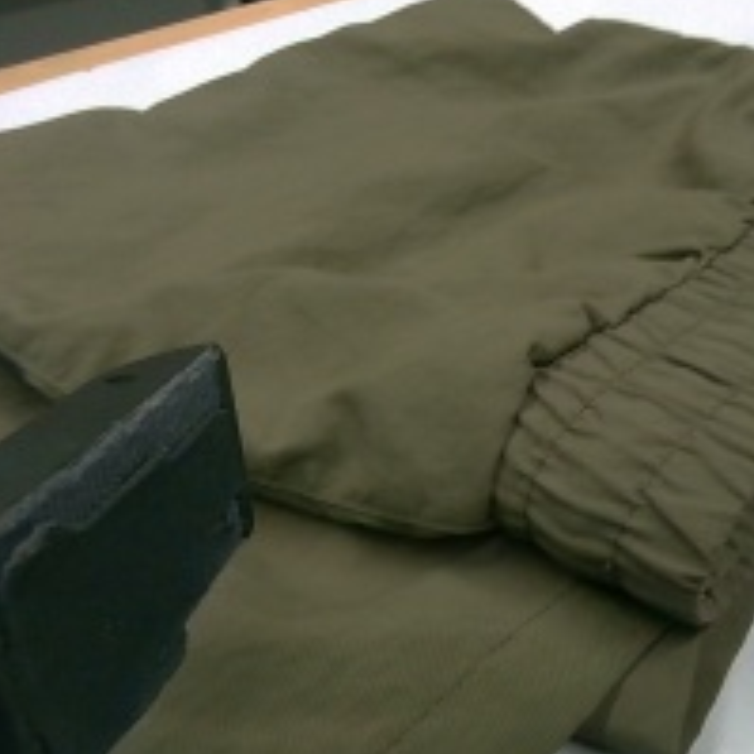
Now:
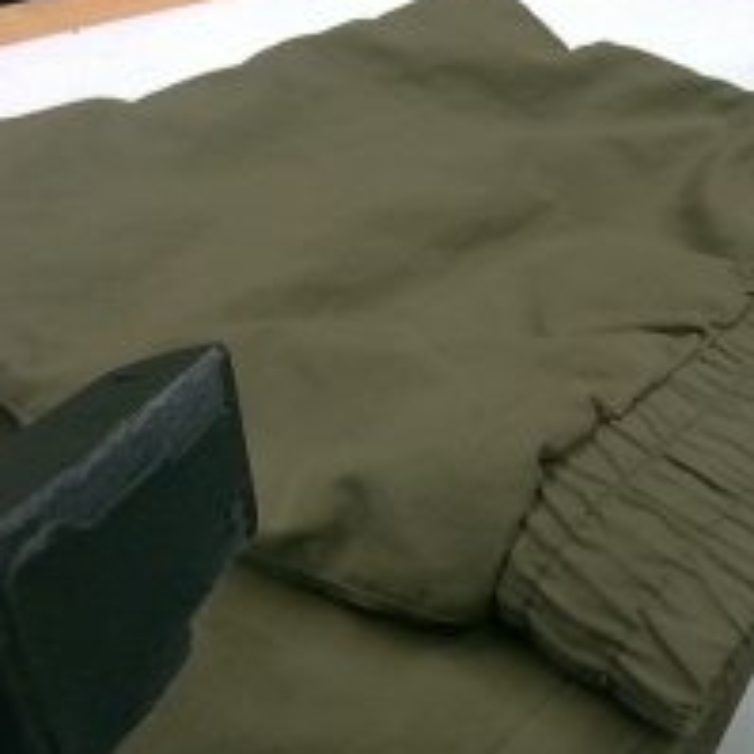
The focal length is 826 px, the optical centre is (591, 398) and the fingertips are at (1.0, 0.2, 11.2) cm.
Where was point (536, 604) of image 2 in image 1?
[535, 499]
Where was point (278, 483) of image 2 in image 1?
[275, 414]
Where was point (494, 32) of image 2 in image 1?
[483, 20]
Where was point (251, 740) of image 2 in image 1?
[246, 636]
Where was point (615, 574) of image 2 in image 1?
[612, 457]
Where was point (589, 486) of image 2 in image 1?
[584, 384]
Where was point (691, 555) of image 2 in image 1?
[690, 436]
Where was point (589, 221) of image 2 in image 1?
[585, 179]
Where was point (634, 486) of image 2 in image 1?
[630, 381]
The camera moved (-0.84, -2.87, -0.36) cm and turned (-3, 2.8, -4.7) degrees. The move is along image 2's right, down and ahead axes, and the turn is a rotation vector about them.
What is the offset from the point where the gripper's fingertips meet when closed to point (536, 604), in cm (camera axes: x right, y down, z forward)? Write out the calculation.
Match in image 1: (535, 499)
Lens distortion: small
Without the rotation = (535, 499) rotated by (3, -2.8, 4.7) degrees = (488, 449)
Disparity in y = 449 − 604 = -155 px
Pixels from centre = 449 − 398 = 51 px
Depth = (focal length × move down − pixels from centre × move ahead) ÷ disparity = (826 × (-2.87) − 51 × (-0.36)) ÷ (-155) = (-2370.62 − (-18.36)) ÷ (-155) = -2352.26 ÷ (-155) = 15.2 cm
Right of the camera = (x − centre x) × depth ÷ focal length = (536 − 591) × 15.2 ÷ 826 = -1.0 cm
Down from the camera = (y − centre y) × depth ÷ focal length = (604 − 398) × 15.2 ÷ 826 = 3.8 cm
From the fingertips = (right, down, depth) − fingertips = (-1.0, 3.8, 15.2) − (1.0, 0.2, 11.2) = (-2.0, 3.6, 4.0) cm
If I closed now, would that point be between the fingertips? no
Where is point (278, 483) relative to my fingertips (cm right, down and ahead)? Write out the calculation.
Match in image 1: (275, 414)
Lens distortion: small
Without the rotation = (275, 414) rotated by (3, -2.8, 4.7) degrees = (229, 342)
Disparity in y = 342 − 483 = -141 px
Pixels from centre = 342 − 398 = -56 px
Depth = (focal length × move down − pixels from centre × move ahead) ÷ disparity = (826 × (-2.87) − (-56) × (-0.36)) ÷ (-141) = (-2370.62 − 20.16) ÷ (-141) = -2390.78 ÷ (-141) = 17.0 cm
Right of the camera = (x − centre x) × depth ÷ focal length = (278 − 591) × 17.0 ÷ 826 = -6.4 cm
Down from the camera = (y − centre y) × depth ÷ focal length = (483 − 398) × 17.0 ÷ 826 = 1.7 cm
From the fingertips = (right, down, depth) − fingertips = (-6.4, 1.7, 17.0) − (1.0, 0.2, 11.2) = (-7.4, 1.5, 5.8) cm
If I closed now, would that point be between the fingertips? no
